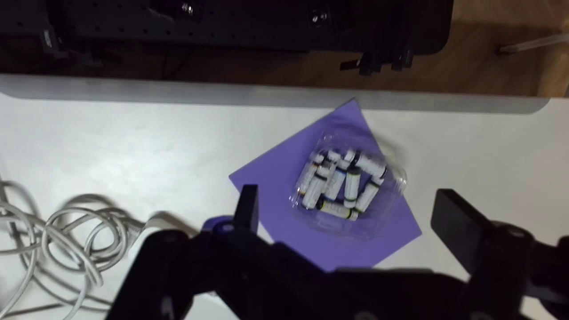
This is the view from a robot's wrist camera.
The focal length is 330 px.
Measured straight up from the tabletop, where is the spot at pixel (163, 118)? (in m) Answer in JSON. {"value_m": 0.000}
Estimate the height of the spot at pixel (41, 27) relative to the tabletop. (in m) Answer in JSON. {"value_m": 0.052}
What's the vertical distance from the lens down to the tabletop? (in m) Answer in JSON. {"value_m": 0.547}
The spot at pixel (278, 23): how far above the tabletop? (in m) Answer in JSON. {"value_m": 0.025}
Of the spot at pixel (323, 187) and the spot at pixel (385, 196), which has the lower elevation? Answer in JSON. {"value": "spot at pixel (385, 196)"}
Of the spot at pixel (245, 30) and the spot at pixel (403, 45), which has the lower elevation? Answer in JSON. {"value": "spot at pixel (245, 30)"}
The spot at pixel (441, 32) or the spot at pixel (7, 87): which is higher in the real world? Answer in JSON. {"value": "spot at pixel (441, 32)"}
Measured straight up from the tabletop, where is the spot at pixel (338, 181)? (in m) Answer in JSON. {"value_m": 0.039}
